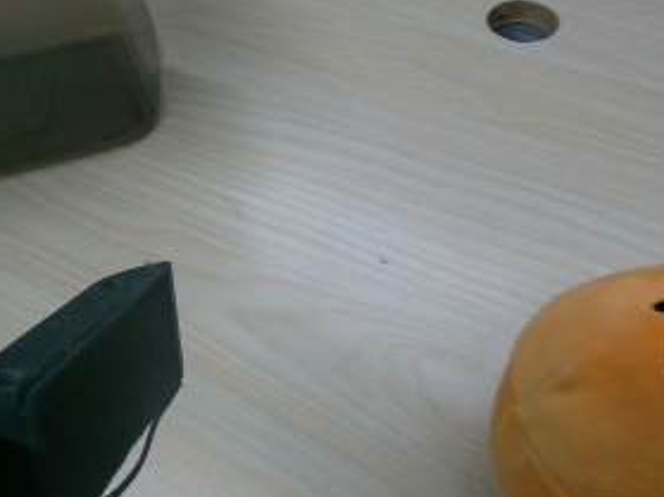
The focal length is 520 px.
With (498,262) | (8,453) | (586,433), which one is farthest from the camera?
(498,262)

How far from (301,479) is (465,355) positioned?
8.6 cm

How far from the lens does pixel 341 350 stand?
0.234 metres

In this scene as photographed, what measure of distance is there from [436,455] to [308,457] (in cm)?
5.2

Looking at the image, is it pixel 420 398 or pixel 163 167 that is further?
pixel 163 167

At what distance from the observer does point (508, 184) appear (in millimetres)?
271

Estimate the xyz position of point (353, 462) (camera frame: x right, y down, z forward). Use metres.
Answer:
(0.009, 0.086, 0.208)

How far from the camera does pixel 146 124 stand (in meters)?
0.329

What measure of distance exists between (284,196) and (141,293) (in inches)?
8.20

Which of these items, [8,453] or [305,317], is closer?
[8,453]

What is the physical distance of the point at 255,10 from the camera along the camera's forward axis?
0.386 metres

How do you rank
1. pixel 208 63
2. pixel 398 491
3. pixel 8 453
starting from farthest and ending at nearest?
pixel 208 63, pixel 398 491, pixel 8 453

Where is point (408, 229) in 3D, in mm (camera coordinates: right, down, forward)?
(40, -10, 264)

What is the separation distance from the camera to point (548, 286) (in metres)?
0.237

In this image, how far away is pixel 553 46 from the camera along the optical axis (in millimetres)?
326

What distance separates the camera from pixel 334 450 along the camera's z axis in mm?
212

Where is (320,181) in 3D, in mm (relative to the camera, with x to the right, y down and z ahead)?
(-6, -37, 288)

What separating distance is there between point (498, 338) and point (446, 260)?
0.152ft

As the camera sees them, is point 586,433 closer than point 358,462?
Yes

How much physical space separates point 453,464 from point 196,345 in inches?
4.92

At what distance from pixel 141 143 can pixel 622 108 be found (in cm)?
28.8

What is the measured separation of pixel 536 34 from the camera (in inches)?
13.53

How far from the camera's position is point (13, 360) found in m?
0.065
